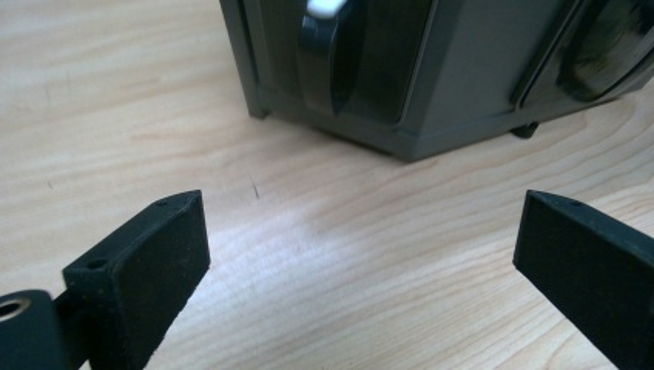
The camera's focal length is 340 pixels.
> Quick one: depth of the spot at (293, 349)?
15.2 centimetres
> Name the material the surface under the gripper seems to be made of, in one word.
Wood
> Range to the spot at (320, 53)?
13.4 centimetres
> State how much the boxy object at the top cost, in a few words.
Can't tell from the photo.
> How far back from the lens is the spot at (210, 233)?
18.7 centimetres
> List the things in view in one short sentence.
A dark boxy object with a curved handle sits on a light wood-grain surface, with two black gripper fingers in front.
> How far into the scene is the spot at (283, 196), counting from the camera?
20.4 centimetres
